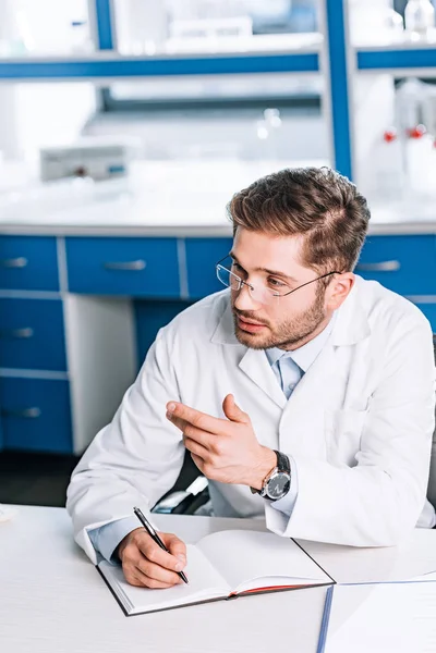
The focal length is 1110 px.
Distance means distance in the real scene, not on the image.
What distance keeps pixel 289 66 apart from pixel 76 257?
90cm

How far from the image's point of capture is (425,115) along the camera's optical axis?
3670 mm

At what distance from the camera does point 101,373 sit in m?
3.75

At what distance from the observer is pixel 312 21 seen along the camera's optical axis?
366 centimetres

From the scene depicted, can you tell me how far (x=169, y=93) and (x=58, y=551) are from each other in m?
3.07

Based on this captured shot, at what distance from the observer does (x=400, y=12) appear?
11.8ft

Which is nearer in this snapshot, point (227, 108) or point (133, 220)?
point (133, 220)

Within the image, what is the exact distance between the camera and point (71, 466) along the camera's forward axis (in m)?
3.69

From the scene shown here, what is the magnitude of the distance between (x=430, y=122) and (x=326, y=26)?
1.74 ft

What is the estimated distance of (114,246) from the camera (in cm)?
347

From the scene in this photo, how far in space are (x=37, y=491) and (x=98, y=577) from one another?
2.00 m

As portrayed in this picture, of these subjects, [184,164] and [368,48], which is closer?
[368,48]

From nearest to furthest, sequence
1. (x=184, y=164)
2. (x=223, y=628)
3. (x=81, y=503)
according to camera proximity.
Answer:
(x=223, y=628)
(x=81, y=503)
(x=184, y=164)

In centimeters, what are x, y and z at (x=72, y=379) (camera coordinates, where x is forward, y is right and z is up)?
(362, -48, -17)

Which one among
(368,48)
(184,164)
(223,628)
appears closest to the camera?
(223,628)

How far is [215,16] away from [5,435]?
1586 mm

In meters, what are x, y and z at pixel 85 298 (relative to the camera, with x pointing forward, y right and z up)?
(3.63, -0.44, 0.09)

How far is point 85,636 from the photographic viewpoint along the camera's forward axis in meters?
1.39

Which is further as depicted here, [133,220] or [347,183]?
[133,220]

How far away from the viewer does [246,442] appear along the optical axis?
4.89ft

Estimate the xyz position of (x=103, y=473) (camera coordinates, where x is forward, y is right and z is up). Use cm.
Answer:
(179, -19, -24)

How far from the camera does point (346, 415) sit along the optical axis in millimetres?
1788

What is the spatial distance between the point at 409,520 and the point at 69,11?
2.80 m
